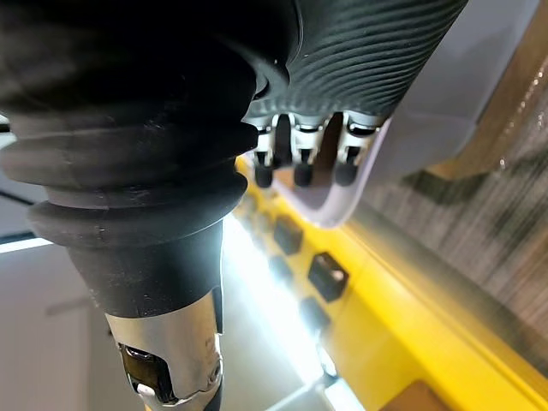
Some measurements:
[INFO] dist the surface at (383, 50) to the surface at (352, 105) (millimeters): 33
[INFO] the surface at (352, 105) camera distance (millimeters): 112
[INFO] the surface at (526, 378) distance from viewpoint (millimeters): 455
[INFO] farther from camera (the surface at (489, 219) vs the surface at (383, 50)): surface at (489, 219)
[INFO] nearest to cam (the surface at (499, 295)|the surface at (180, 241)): surface at (180, 241)
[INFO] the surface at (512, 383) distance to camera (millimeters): 437
